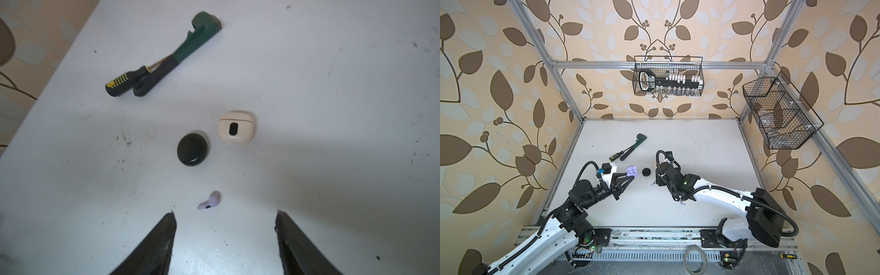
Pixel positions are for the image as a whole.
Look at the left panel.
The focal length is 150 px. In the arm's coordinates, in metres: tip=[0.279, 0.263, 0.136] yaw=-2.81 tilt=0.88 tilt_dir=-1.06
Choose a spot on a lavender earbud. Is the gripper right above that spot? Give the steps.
Lavender earbud: at (209, 201)
Where the gripper would land: (244, 210)
Error right in the picture ≈ -0.048 m
Error up in the picture ≈ 0.011 m
Picture right, in the arm's axes = (cos(yaw), sin(yaw)) = (cos(-2.81), sin(-2.81)) = (-0.946, -0.326)
Picture up, in the arm's axes = (-sin(yaw), cos(yaw)) = (0.326, -0.946)
Move = error right * picture right + error up * picture up = -0.048 * (-0.946, -0.326) + 0.011 * (0.326, -0.946) = (0.049, 0.005) m
New position = tip + move = (0.279, 0.263) + (0.049, 0.005) = (0.328, 0.268) m
Length of the move = sqrt(0.049^2 + 0.005^2) = 0.049 m
Lined up (within 0.02 m)? 0.049 >= 0.02, so no
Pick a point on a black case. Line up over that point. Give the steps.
Black case: at (192, 148)
Where the gripper would land: (244, 210)
Error right in the picture ≈ -0.072 m
Error up in the picture ≈ 0.082 m
Picture right, in the arm's axes = (cos(yaw), sin(yaw)) = (cos(-2.81), sin(-2.81)) = (-0.946, -0.326)
Picture up, in the arm's axes = (-sin(yaw), cos(yaw)) = (0.326, -0.946)
Move = error right * picture right + error up * picture up = -0.072 * (-0.946, -0.326) + 0.082 * (0.326, -0.946) = (0.095, -0.054) m
New position = tip + move = (0.279, 0.263) + (0.095, -0.054) = (0.374, 0.209) m
Length of the move = sqrt(0.095^2 + (-0.054)^2) = 0.109 m
Already lined up (within 0.02 m)? 0.109 >= 0.02, so no
